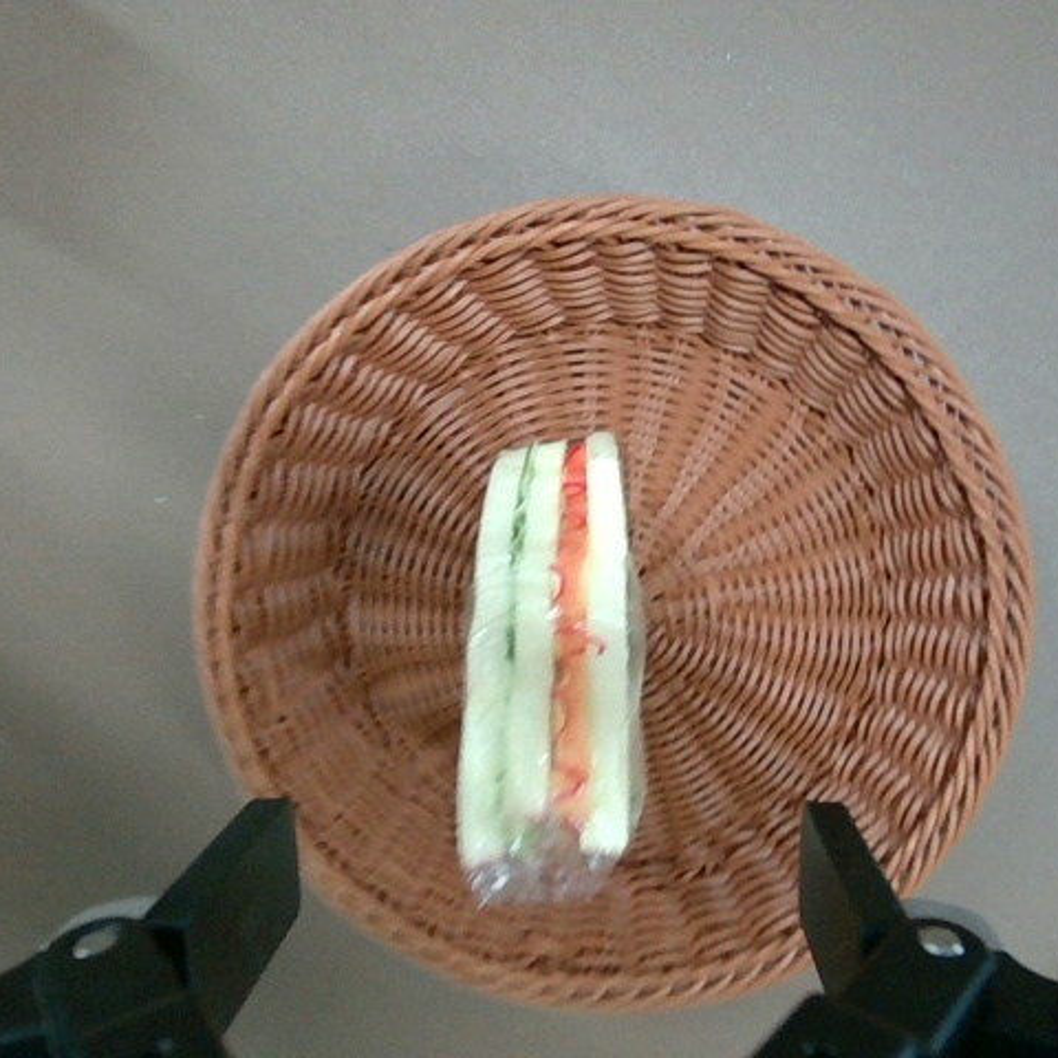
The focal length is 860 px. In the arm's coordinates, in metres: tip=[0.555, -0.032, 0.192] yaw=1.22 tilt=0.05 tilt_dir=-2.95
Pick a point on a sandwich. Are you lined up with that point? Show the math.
Sandwich: pixel (549, 664)
Where the gripper would land: (583, 683)
Offset right in the picture ≈ -0.010 m
Offset up in the picture ≈ 0.004 m
Picture right, in the arm's axes = (cos(yaw), sin(yaw)) = (cos(1.22), sin(1.22)) = (0.344, 0.939)
Picture up, in the arm's axes = (-sin(yaw), cos(yaw)) = (-0.939, 0.344)
Move = offset right * picture right + offset up * picture up = -0.010 * (0.344, 0.939) + 0.004 * (-0.939, 0.344) = (-0.007, -0.008) m
Goal = tip + move = (0.555, -0.032) + (-0.007, -0.008) = (0.548, -0.040) m
Length of the move = sqrt((-0.007)^2 + (-0.008)^2) = 0.011 m
Lined up (within 0.02 m)? 0.011 < 0.02, so yes
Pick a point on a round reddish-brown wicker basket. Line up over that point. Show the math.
Round reddish-brown wicker basket: pixel (834, 554)
Where the gripper would land: (583, 683)
Offset right in the picture ≈ 0.092 m
Offset up in the picture ≈ 0.025 m
Picture right, in the arm's axes = (cos(yaw), sin(yaw)) = (cos(1.22), sin(1.22)) = (0.344, 0.939)
Picture up, in the arm's axes = (-sin(yaw), cos(yaw)) = (-0.939, 0.344)
Move = offset right * picture right + offset up * picture up = 0.092 * (0.344, 0.939) + 0.025 * (-0.939, 0.344) = (0.008, 0.095) m
Goal = tip + move = (0.555, -0.032) + (0.008, 0.095) = (0.563, 0.063) m
Length of the move = sqrt(0.008^2 + 0.095^2) = 0.095 m
Lined up to begin with (within 0.02 m)? 0.095 >= 0.02, so no
